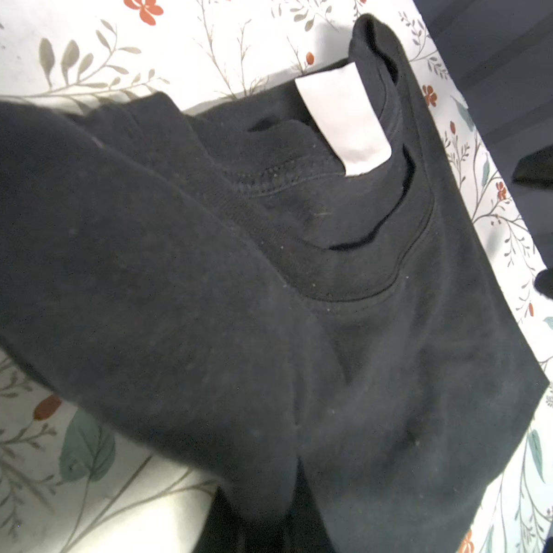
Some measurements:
* **the white label longest dimension (centimetres):** 6
* **viewer distance to the white label (centimetres):** 16
